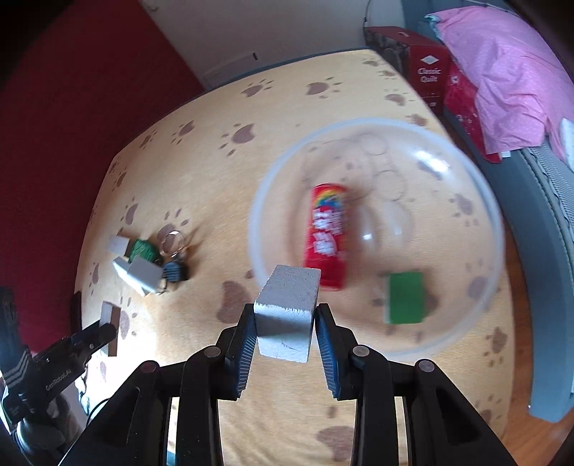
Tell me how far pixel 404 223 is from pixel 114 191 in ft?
1.90

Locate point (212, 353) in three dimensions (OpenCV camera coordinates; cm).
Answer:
(-2.9, 3.9, 7.5)

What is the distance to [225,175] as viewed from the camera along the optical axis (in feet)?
0.88

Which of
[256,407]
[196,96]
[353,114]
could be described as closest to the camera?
[256,407]

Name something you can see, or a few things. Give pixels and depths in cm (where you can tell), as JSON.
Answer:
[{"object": "grey stone block", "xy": [287, 315], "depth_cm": 10.5}, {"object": "red candy tube", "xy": [325, 237], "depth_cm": 17.1}, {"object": "green-and-white block", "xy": [405, 298], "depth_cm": 14.6}, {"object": "clear plastic bowl", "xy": [477, 315]}]

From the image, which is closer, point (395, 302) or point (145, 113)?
point (395, 302)

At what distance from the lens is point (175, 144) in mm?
346

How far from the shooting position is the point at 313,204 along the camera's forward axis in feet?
0.61

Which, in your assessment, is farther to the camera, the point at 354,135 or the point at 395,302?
the point at 354,135

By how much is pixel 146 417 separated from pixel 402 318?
16.3cm

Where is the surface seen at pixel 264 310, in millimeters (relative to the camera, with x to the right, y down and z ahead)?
(-11, 28, 106)

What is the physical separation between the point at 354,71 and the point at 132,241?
47.6cm

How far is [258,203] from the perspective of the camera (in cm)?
19.7

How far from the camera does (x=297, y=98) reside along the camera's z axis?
11.15 inches

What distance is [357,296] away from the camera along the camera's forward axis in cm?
17.8

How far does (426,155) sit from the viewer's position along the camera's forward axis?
192 millimetres

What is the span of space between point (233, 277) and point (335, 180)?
0.14 metres

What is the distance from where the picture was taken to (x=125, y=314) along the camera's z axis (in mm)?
260
